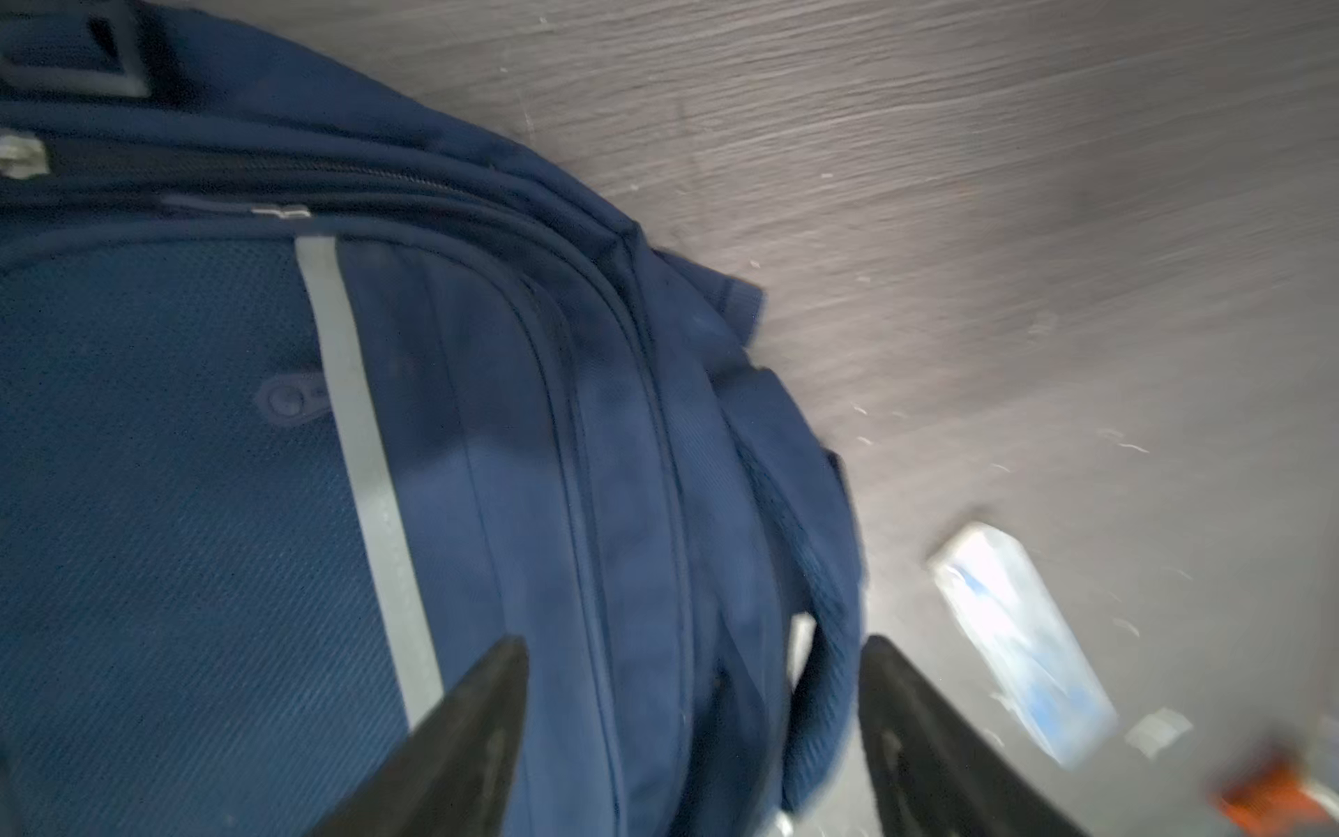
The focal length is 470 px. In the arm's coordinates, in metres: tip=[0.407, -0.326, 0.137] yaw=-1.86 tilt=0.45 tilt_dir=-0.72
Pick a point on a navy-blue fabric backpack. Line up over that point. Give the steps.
Navy-blue fabric backpack: pixel (388, 423)
Going straight down, the gripper lands at: (643, 565)
Error right in the image ≈ -0.070 m
Error up in the image ≈ 0.043 m
Image right, in the arm's axes = (cos(yaw), sin(yaw)) = (cos(-1.86), sin(-1.86)) = (-0.285, -0.958)
Image up, in the arm's axes = (-sin(yaw), cos(yaw)) = (0.958, -0.285)
Move = error right × image right + error up × image up = -0.070 × (-0.285, -0.958) + 0.043 × (0.958, -0.285) = (0.061, 0.055) m
Target = tip + move = (0.407, -0.326) + (0.061, 0.055) = (0.468, -0.271) m
Length of the move = √(0.061² + 0.055²) = 0.082 m
Lined up already (within 0.02 m)? 0.082 ≥ 0.02, so no
